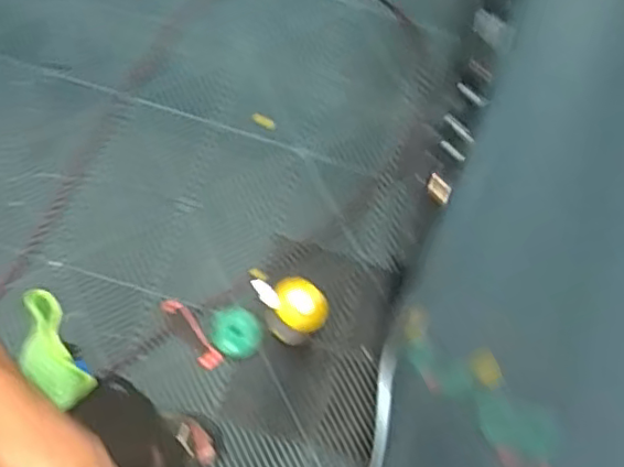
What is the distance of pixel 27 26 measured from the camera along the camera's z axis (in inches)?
57.72

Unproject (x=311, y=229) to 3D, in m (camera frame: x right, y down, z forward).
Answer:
(-0.001, -0.008, 1.385)

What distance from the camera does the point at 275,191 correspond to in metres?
1.40

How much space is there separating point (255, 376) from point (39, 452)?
1.05m

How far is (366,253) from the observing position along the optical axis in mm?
1368

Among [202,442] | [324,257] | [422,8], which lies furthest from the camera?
[422,8]

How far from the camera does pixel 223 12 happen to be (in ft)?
4.95

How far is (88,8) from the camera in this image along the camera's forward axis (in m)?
1.51

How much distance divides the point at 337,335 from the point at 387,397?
1.159 feet

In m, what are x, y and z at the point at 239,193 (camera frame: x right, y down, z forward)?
(-0.154, -0.086, 1.401)

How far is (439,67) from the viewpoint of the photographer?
147.5 centimetres

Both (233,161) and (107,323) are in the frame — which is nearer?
(107,323)

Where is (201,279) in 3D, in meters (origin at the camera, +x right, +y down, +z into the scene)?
(-0.226, 0.093, 1.336)

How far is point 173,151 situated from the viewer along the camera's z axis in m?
1.41

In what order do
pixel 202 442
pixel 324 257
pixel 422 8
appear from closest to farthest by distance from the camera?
1. pixel 202 442
2. pixel 324 257
3. pixel 422 8

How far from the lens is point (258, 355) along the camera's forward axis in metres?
1.29

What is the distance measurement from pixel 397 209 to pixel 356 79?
30.4 cm

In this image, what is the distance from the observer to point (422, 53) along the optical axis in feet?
4.93

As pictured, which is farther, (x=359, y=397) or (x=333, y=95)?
(x=333, y=95)

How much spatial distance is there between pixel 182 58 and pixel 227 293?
1.779 ft

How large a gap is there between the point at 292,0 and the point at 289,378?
85.4cm

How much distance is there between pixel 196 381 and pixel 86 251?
1.141ft
